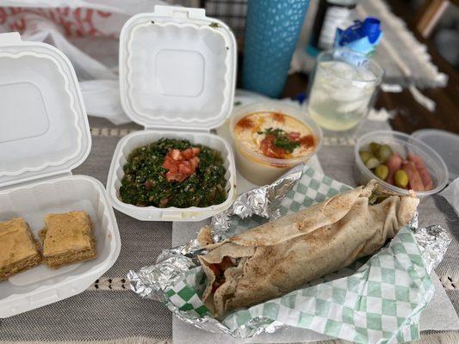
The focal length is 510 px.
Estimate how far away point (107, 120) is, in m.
0.640
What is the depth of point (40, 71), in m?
0.493
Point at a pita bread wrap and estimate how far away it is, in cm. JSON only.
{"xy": [300, 248], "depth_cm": 46.8}
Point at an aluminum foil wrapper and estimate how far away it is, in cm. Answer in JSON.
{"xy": [220, 223], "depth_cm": 50.0}
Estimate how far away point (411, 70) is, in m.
0.803
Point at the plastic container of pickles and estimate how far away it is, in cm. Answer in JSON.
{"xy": [403, 150], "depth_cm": 62.9}
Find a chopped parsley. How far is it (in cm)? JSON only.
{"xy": [172, 193], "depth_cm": 53.5}
